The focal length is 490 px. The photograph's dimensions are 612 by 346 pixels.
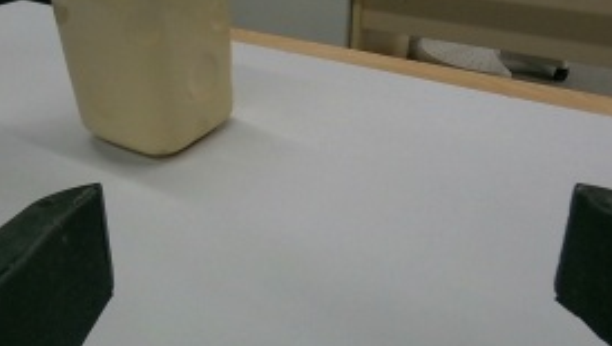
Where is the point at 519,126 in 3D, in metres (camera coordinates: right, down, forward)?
(0.147, -0.032, 0.340)

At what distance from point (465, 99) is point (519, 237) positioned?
0.538 ft

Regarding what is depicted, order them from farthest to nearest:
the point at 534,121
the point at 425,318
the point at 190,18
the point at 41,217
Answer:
the point at 534,121 → the point at 190,18 → the point at 425,318 → the point at 41,217

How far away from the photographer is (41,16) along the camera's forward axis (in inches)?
22.14

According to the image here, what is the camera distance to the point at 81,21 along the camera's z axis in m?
0.257

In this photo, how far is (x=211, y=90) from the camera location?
0.303m

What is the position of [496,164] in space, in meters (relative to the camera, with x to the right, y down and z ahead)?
(0.115, -0.005, 0.298)

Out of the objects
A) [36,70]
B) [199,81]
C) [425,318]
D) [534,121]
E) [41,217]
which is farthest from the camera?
[36,70]

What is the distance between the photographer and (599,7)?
47.72 inches

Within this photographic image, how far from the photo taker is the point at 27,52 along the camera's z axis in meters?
0.458

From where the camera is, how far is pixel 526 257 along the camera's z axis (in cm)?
22.7

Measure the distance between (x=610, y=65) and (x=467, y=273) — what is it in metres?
1.307

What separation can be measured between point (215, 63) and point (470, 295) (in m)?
0.195

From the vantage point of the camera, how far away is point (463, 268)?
22.1 centimetres

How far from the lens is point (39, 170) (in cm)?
28.4

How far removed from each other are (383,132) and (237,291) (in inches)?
6.53

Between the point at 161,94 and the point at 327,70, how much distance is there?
18.9 centimetres

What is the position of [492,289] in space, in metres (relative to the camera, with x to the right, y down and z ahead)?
(0.080, 0.050, 0.211)

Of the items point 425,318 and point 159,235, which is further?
point 159,235

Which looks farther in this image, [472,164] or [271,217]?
[472,164]

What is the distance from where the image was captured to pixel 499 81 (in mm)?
467

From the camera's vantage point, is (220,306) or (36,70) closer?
(220,306)

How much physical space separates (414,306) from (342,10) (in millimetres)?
1423
